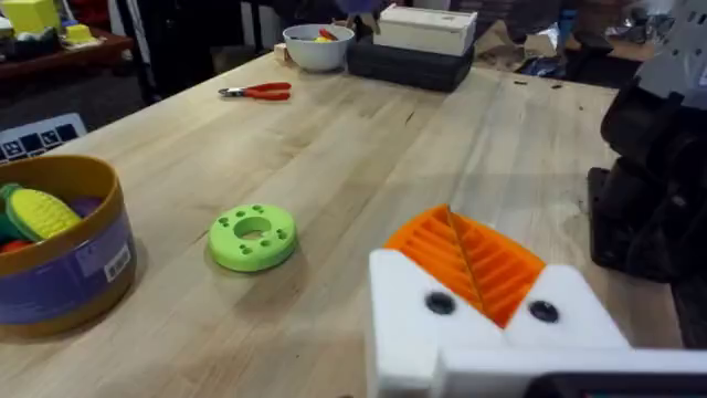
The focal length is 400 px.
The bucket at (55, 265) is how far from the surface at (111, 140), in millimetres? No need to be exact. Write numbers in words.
Three hundred sixty-nine millimetres.
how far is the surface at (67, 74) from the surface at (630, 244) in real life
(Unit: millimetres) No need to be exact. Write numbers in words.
Four thousand two hundred sixty-one millimetres.
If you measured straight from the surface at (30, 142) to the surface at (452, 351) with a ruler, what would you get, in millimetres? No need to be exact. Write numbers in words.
One thousand six hundred fifty-five millimetres.
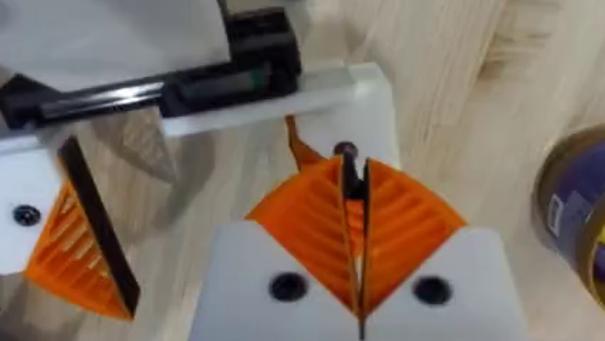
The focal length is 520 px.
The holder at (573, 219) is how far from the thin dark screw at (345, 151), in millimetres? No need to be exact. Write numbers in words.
Two hundred fifty-six millimetres.
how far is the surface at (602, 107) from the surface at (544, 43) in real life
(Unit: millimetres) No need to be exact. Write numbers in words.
Eighty-four millimetres.
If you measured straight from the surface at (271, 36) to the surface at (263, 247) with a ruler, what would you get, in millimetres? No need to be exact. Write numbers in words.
Seventy-six millimetres.
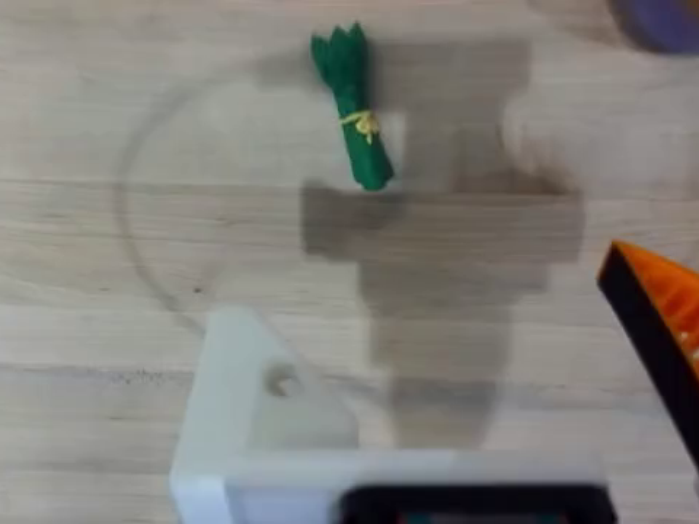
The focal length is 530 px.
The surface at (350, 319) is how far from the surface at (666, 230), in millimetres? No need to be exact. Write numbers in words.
Two hundred twenty-four millimetres.
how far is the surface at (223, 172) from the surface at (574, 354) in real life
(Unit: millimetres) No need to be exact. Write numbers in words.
Two hundred seventy-six millimetres.
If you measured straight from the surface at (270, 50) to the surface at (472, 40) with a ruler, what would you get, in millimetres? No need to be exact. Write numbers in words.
One hundred thirty-six millimetres.
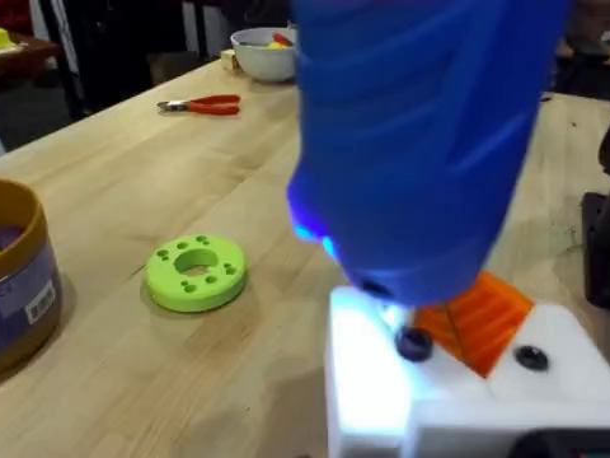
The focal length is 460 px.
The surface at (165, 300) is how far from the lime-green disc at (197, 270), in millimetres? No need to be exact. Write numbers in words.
Fifty-two millimetres.
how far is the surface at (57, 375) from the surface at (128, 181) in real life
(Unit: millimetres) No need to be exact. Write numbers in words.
Two hundred eighty-five millimetres.
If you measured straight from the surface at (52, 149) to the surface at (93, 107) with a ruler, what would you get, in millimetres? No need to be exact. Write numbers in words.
Two thousand one hundred sixty-three millimetres.
